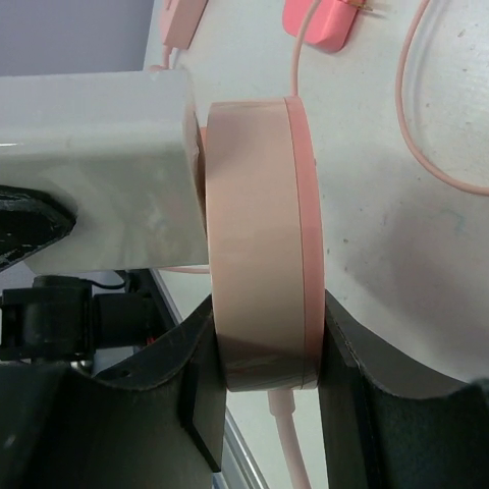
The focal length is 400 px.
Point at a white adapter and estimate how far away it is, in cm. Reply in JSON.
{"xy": [105, 142], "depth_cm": 8.7}
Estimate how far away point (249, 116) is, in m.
0.106
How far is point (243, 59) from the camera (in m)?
0.322
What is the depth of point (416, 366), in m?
0.080
